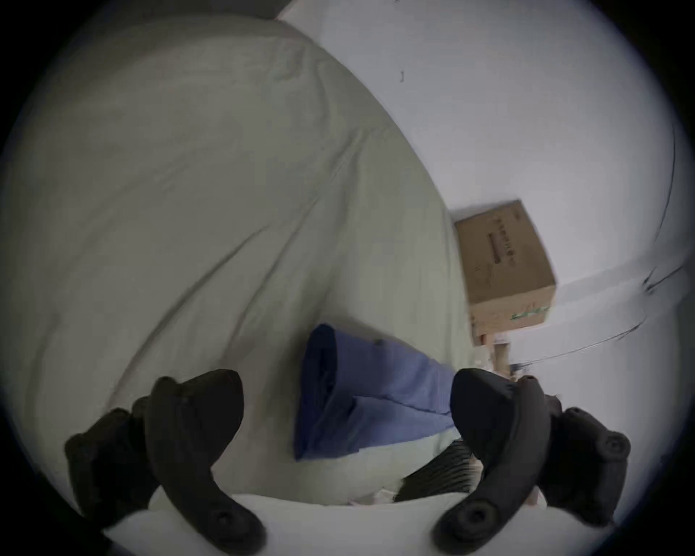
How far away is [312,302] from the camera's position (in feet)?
0.55

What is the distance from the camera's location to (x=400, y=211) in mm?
386

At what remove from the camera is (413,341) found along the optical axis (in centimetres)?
29.8

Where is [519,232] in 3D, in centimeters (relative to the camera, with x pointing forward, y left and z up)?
(86.6, -95.7, 25.6)

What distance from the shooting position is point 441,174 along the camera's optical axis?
3.118 ft

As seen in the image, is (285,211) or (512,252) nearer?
(285,211)

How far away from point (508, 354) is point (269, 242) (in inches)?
85.40

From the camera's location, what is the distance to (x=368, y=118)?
0.44 m

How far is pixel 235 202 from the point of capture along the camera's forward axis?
12.9 centimetres

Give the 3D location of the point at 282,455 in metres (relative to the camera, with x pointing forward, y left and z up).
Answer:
(0.106, 0.046, -0.125)

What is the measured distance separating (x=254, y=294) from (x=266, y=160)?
0.12 meters

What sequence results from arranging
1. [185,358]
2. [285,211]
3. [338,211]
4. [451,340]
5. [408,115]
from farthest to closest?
1. [408,115]
2. [451,340]
3. [338,211]
4. [285,211]
5. [185,358]

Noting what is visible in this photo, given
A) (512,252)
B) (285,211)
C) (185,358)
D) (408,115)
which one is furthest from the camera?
(512,252)

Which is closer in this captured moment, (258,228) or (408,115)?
(258,228)

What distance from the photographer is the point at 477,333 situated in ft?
3.71

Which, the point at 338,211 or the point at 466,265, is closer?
the point at 338,211

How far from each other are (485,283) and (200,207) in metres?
1.12

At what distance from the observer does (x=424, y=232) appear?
0.49 meters

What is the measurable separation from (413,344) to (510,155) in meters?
1.15

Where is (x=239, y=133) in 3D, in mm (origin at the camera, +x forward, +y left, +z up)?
(140, 98, 132)

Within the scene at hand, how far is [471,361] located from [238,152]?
3.275 ft

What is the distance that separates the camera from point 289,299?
14.9cm

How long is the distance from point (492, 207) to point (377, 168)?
1.13 metres
